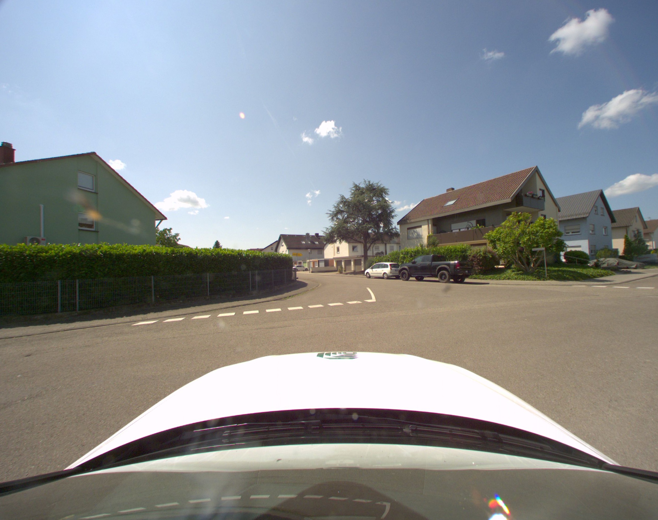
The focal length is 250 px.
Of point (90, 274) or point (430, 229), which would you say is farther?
point (430, 229)

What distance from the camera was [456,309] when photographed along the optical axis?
24.0 feet

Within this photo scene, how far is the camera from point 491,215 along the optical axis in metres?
24.8

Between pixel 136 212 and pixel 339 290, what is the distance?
61.6 ft

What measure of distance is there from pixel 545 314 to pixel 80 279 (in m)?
14.3

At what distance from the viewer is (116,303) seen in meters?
9.39

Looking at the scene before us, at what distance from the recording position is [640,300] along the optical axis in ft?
24.3

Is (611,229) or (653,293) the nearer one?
(653,293)

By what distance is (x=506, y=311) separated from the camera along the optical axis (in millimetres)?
6494

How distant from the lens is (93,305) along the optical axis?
351 inches

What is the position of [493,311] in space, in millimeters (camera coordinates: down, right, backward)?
(1413, 4372, -6713)

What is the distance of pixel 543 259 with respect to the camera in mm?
17827

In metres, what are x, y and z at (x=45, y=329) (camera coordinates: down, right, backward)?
(1.95, -8.07, -6.90)

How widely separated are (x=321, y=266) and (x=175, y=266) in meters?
42.0

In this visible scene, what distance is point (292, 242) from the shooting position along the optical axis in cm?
7143

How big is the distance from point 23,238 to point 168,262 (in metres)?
10.7

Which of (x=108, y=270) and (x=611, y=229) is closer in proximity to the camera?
(x=108, y=270)

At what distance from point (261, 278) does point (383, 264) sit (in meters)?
12.8

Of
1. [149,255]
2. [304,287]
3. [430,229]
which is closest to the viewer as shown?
[149,255]

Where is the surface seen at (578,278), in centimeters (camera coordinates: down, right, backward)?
(131, 1640, -1647)

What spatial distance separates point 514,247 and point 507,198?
290 inches

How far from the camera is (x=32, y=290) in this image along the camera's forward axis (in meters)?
8.14

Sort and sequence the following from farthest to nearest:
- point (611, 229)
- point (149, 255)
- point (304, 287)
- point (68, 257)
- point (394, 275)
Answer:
point (611, 229) > point (394, 275) > point (304, 287) > point (149, 255) > point (68, 257)
